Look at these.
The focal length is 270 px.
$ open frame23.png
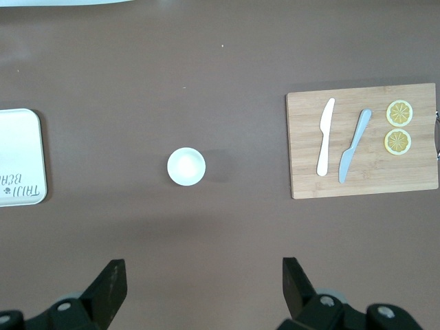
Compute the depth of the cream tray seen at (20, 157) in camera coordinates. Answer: 61.0 cm.
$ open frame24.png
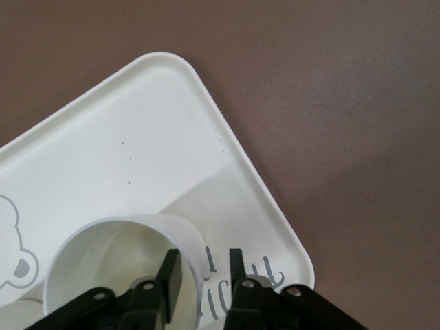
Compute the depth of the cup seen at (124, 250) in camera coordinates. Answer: 19.5 cm.
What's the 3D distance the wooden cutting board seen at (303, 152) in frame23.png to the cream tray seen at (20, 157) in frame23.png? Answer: 64.9 cm.
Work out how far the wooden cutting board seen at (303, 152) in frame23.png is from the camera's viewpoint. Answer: 59.3 cm.
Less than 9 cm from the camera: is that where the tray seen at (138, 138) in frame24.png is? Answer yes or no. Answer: No.
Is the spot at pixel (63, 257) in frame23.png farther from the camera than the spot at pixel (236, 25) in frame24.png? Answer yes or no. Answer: Yes.
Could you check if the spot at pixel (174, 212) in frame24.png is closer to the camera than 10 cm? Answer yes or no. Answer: No.
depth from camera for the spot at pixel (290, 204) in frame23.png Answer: 61.3 cm.
